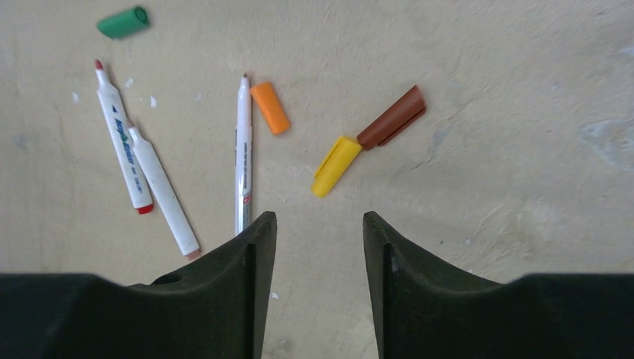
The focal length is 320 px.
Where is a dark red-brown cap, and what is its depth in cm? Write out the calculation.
Pixel: (408, 108)
Edges: (363, 148), (421, 96)
Span in pixels = sqrt((421 - 363)^2 + (148 - 96)^2) = 78 px
Physical span: about 4.0 cm
Depth = focal length * physical span / span in pixels = 320 * 4.0 / 78 = 16.4 cm
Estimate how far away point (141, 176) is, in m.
0.239
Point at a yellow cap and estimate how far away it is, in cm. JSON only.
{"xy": [346, 149], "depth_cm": 18.2}
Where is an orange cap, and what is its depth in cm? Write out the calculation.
Pixel: (262, 93)
Edges: (259, 84), (282, 132)
Span in pixels = sqrt((282 - 259)^2 + (132 - 84)^2) = 53 px
Physical span: about 3.0 cm
Depth = focal length * physical span / span in pixels = 320 * 3.0 / 53 = 18.1 cm
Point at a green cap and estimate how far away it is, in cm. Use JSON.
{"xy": [126, 22], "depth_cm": 19.9}
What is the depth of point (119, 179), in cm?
25.3
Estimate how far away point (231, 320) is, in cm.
7.6
